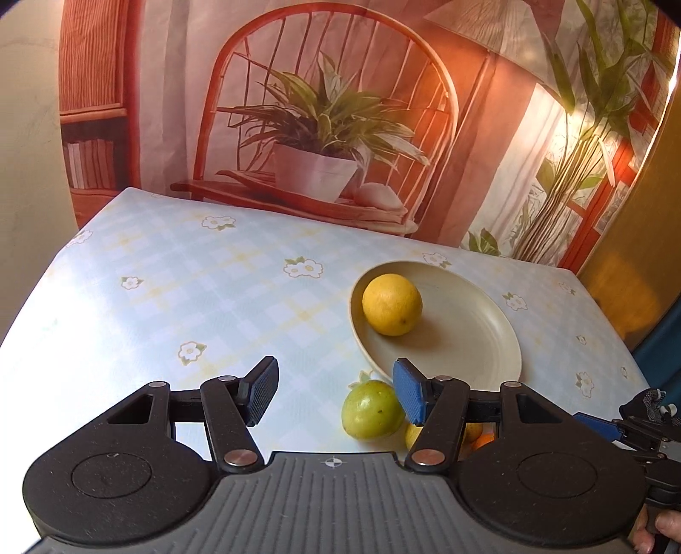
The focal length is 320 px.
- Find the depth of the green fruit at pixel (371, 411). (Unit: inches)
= 7.5
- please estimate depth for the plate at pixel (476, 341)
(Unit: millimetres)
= 307
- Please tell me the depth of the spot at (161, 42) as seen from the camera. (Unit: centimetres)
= 30.1
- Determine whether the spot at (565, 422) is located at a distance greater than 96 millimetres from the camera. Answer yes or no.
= No.
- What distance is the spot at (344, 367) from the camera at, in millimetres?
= 258
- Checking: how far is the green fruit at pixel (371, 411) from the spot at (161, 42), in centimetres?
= 52.6
